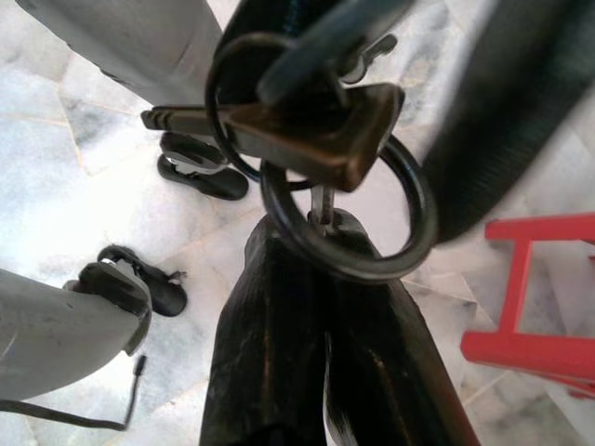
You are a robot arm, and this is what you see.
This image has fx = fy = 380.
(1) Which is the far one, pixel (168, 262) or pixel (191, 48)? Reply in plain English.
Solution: It would be pixel (168, 262).
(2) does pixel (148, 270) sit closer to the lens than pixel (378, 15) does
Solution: no
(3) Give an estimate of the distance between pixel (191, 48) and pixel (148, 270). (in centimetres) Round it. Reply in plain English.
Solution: I'd say 51 centimetres.
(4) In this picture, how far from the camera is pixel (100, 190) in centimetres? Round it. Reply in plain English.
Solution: About 71 centimetres.
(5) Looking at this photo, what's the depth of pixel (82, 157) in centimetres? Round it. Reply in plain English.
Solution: Pixel (82, 157) sits about 71 centimetres away.
